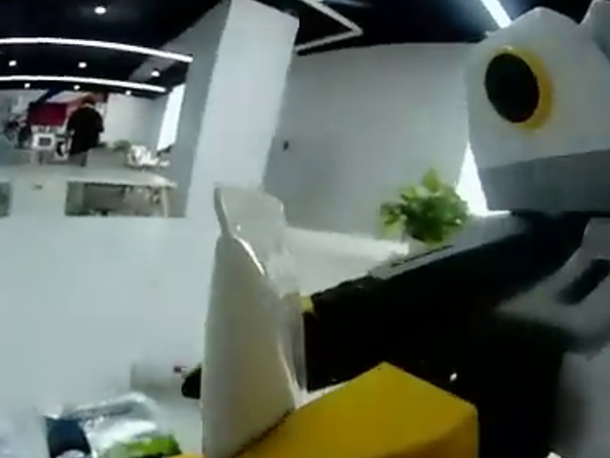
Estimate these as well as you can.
<question>What's the depth to the table at (18,329)?
[A] 11 centimetres
[B] 6 centimetres
[C] 32 centimetres
[D] 19 centimetres</question>
<answer>C</answer>
<question>How far is the surface at (514,66) to the table at (18,329)?
[A] 97 centimetres
[B] 53 centimetres
[C] 178 centimetres
[D] 29 centimetres</question>
<answer>B</answer>
<question>Please tell me the depth of the flat white pouch at (247,337) as seen from the camera.
[A] 5 centimetres
[B] 7 centimetres</question>
<answer>A</answer>
<question>I want the one farther from the camera, the surface at (463,167) or the surface at (383,188).
[A] the surface at (463,167)
[B] the surface at (383,188)</question>
<answer>B</answer>
